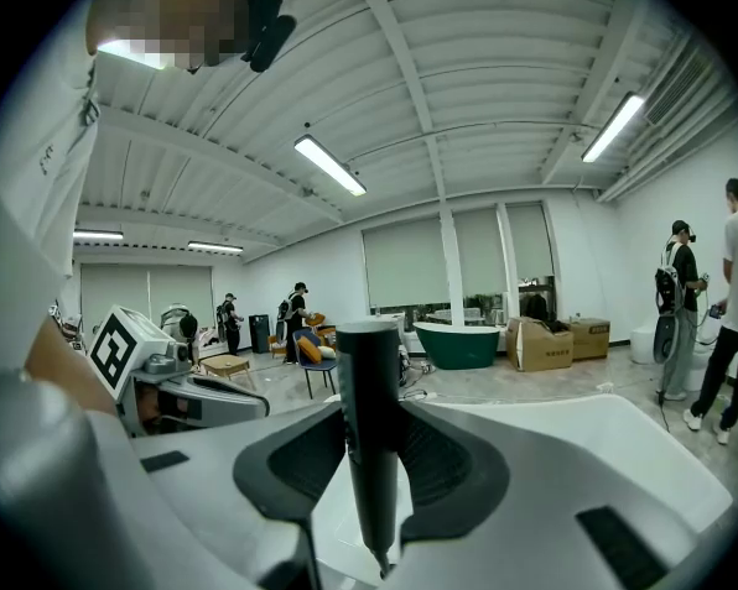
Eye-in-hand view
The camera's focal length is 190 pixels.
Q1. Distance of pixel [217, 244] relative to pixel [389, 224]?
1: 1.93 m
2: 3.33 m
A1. 2

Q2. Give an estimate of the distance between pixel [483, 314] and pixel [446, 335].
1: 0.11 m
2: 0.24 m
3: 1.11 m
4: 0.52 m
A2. 3

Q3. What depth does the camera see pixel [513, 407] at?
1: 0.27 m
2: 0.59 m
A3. 2

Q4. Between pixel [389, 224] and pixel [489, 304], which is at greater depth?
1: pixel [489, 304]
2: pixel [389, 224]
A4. 2

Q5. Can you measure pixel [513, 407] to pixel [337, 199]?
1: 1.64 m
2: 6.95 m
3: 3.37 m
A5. 3

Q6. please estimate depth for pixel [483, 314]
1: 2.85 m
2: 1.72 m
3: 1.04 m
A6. 1

